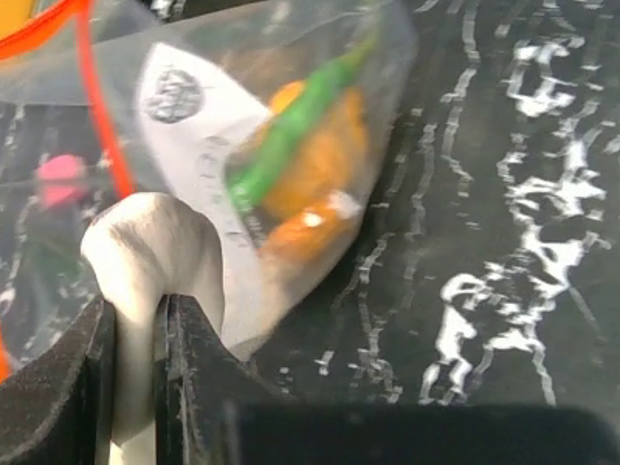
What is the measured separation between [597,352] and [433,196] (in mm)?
117

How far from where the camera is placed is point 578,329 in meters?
0.368

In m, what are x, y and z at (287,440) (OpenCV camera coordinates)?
(-0.001, 0.010, 0.034)

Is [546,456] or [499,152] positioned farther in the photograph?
[499,152]

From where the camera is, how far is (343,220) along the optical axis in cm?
39.9

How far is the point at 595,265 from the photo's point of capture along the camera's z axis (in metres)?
0.367

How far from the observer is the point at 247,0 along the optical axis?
49.6 centimetres

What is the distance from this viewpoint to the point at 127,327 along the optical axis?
130 millimetres

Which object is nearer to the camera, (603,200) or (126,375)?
(126,375)

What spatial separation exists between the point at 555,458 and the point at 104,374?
84 millimetres

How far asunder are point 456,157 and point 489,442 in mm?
383

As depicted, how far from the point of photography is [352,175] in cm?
40.3

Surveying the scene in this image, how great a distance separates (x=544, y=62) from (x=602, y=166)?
0.211ft

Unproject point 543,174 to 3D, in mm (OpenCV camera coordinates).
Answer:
(119, -31, 384)

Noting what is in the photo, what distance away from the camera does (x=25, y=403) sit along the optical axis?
0.257 ft

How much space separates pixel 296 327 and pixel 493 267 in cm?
13.0

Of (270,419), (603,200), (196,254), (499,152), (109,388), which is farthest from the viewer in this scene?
(499,152)

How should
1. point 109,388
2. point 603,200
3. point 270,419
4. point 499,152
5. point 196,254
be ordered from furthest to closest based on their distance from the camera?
point 499,152 > point 603,200 > point 196,254 > point 109,388 > point 270,419

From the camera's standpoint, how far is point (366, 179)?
1.362ft

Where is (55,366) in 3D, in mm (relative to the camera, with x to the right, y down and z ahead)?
(-37, 20, 93)

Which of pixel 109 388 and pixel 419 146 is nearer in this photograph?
pixel 109 388

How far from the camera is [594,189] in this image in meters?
0.371

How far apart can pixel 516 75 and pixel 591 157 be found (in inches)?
2.38
